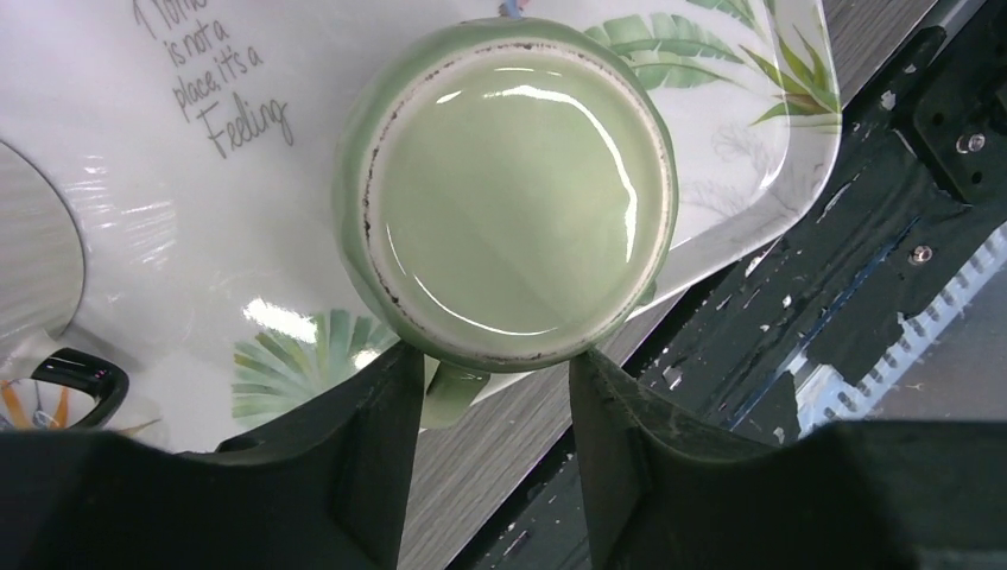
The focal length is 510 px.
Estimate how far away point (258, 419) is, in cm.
20.1
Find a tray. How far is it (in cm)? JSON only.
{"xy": [221, 309], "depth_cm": 18.6}
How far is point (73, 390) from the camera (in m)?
0.18
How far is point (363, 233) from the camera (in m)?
0.11
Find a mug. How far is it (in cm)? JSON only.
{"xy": [505, 190], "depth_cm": 10.9}
